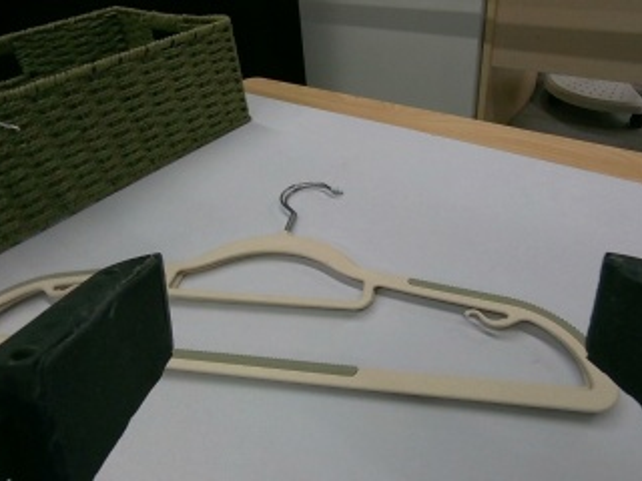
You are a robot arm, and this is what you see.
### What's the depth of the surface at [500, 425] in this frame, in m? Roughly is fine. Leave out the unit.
0.22

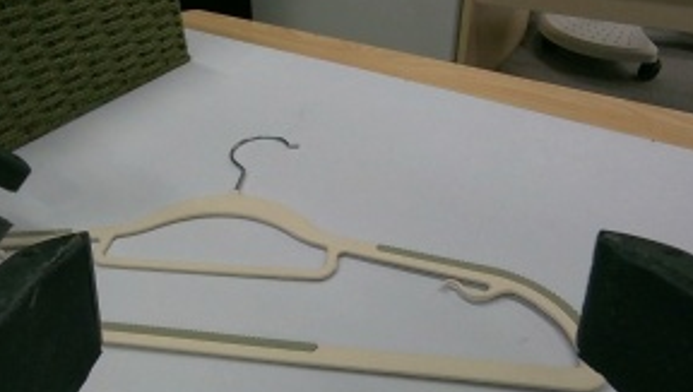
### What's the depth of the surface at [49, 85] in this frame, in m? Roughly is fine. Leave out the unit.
0.43

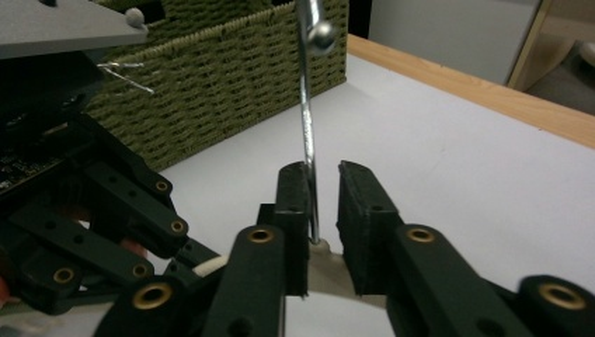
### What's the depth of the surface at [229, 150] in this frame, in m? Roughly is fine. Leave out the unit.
0.34

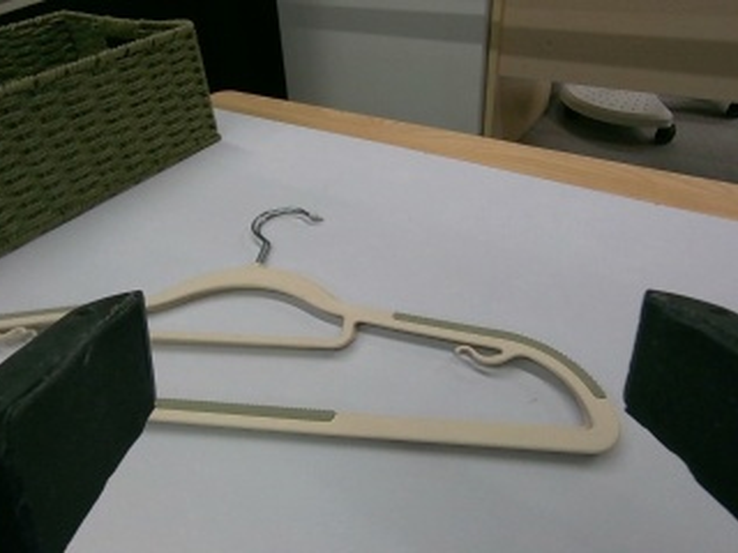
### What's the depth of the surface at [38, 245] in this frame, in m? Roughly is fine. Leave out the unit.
0.41

